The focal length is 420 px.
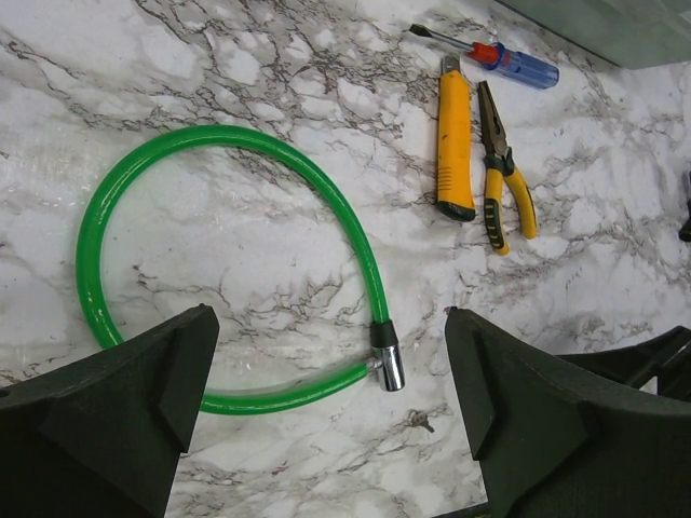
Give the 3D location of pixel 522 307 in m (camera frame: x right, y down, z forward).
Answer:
(0.187, 0.046, 0.457)

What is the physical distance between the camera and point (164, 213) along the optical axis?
261 millimetres

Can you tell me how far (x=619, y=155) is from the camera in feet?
1.738

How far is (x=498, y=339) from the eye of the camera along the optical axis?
10.8 centimetres

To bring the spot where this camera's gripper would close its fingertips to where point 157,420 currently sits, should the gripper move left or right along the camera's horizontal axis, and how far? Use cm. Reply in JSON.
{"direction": "left", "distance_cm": 4.1}

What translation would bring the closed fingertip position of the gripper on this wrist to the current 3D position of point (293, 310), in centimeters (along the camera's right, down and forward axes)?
(-3.5, 1.5, 16.5)

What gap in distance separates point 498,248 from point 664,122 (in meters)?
0.387

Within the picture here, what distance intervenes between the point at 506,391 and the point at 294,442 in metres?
0.269

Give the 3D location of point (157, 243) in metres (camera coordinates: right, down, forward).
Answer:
(-0.119, -0.013, 0.261)

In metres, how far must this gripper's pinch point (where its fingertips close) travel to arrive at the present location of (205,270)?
0.156

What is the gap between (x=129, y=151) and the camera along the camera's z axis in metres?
0.247

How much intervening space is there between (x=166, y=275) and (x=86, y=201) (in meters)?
0.061

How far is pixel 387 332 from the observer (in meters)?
0.340

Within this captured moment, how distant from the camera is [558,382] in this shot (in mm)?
80

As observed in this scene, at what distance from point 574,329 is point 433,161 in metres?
0.305

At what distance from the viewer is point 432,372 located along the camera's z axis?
1.303 feet

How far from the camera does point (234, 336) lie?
29.3 cm

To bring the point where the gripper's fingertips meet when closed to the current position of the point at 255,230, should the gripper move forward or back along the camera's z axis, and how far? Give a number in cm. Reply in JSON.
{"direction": "forward", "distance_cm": 14.3}

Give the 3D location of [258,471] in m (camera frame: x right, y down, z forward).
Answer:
(-0.068, 0.154, 0.314)

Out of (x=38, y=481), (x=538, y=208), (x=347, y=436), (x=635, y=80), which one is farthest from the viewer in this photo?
(x=635, y=80)

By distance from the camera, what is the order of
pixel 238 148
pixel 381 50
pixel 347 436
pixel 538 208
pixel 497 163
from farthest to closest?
1. pixel 538 208
2. pixel 497 163
3. pixel 347 436
4. pixel 381 50
5. pixel 238 148

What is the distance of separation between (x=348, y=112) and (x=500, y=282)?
23.5 cm

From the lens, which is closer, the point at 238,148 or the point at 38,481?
the point at 38,481

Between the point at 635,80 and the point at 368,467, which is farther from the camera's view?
the point at 635,80

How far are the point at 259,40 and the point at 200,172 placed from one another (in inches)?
3.84

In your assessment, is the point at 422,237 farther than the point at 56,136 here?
Yes

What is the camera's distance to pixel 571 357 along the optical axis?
1.384 ft
